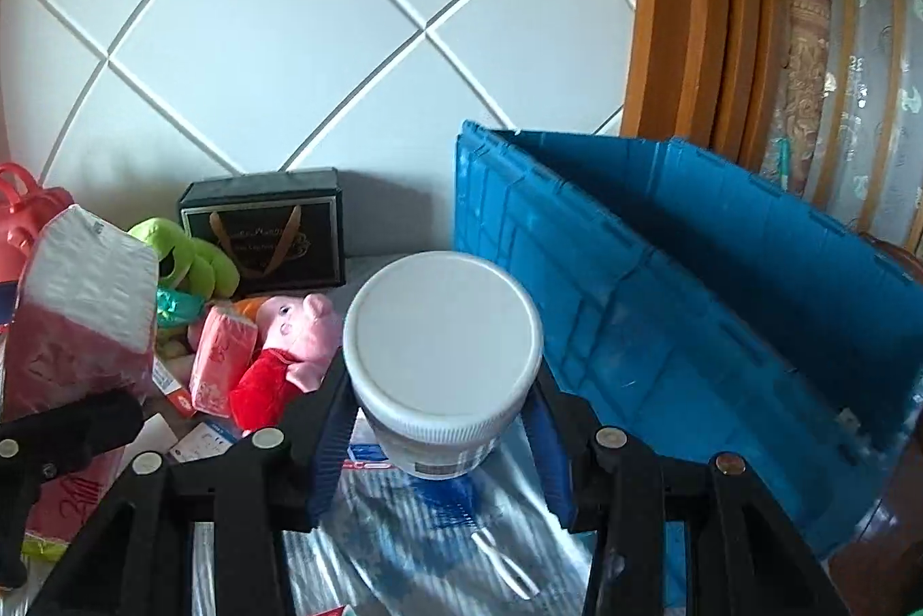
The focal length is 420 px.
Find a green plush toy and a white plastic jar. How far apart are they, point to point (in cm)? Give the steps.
Green plush toy: at (191, 265), depth ≈ 51.5 cm
White plastic jar: at (441, 332), depth ≈ 8.5 cm
Offset across the image ≈ 34.1 cm
Depth offset = 51.5 − 8.5 = 43.0 cm
Distance = √(offset across the image² + depth offset²) = √(34.1² + 43.0²) = 54.9 cm
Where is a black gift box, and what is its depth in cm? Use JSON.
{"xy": [274, 222], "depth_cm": 63.9}
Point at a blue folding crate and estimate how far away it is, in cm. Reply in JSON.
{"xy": [713, 314], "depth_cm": 18.1}
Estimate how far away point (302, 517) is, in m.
0.060
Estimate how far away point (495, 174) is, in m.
0.425
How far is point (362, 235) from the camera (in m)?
0.841
